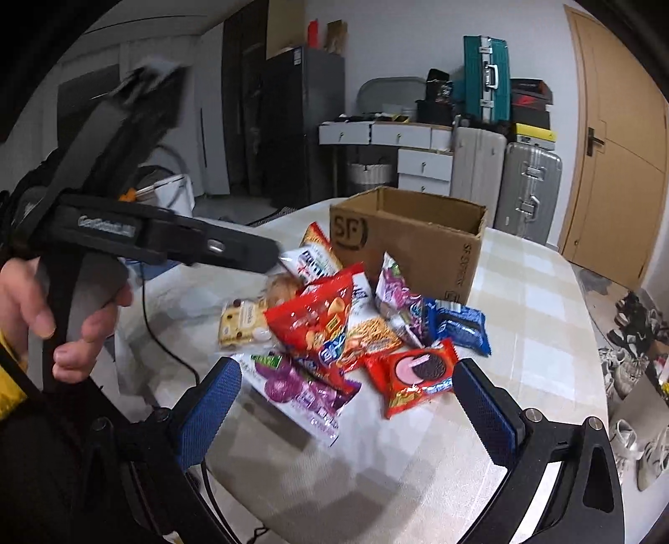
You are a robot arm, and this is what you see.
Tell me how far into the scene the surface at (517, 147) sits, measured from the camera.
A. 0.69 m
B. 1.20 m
B
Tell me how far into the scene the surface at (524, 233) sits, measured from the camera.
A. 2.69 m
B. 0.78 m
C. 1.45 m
C
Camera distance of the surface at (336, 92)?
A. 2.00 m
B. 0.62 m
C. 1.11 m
A
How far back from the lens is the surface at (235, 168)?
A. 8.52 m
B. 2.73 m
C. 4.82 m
B
